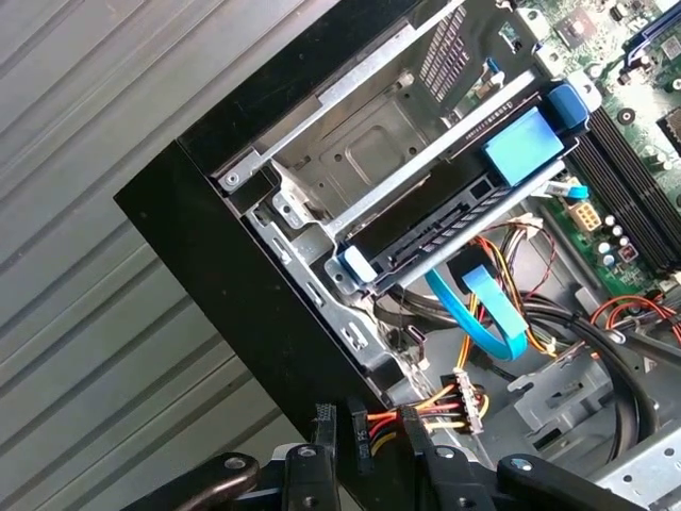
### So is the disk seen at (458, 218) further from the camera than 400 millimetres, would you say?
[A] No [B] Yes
[A] No

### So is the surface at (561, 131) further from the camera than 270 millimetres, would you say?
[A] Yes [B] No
[B] No

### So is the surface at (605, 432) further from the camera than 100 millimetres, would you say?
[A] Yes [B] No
[A] Yes

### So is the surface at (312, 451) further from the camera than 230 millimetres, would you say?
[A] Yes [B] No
[B] No

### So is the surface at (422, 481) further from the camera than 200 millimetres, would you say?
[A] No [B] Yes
[A] No

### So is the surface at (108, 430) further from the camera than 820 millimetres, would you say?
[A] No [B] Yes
[A] No

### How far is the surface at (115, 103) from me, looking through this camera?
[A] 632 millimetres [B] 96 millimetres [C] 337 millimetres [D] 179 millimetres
[C] 337 millimetres

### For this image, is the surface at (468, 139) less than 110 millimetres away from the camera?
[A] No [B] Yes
[A] No

